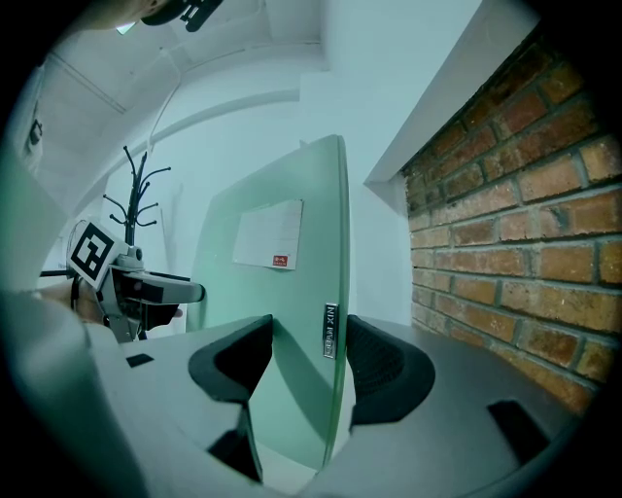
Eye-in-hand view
1. nearer the camera? the folder seen at (282,311) or pixel (190,208)
folder seen at (282,311)
2. Does the camera see pixel (362,240) at a greater distance than pixel (329,324)?
yes
3. Tell me the distance between the folder seen at (282,311) and pixel (246,330). (in cm) Roughly is fine.
3
4. So how far away from us is pixel (417,234) in this picture? (in cm) Roughly is fine.
41
5. What distance separates pixel (408,211) from the camera? (in cm) Roughly is fine.
45
6. How far into the scene is pixel (224,160), counting from the camera? (in cm) Roughly is fine.
67
